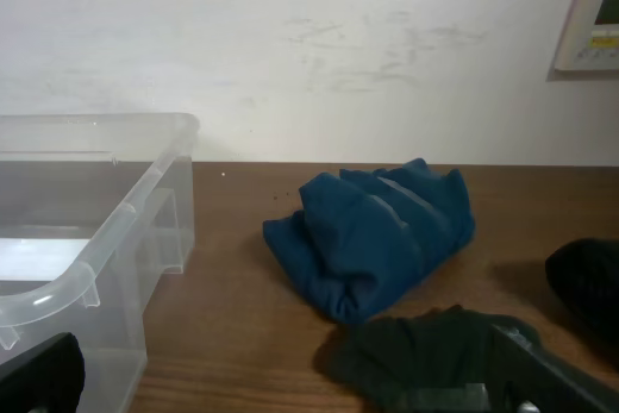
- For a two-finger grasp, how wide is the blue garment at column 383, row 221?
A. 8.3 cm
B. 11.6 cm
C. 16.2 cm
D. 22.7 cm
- B.
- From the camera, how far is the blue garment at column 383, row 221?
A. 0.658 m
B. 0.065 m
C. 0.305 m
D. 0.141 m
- C.
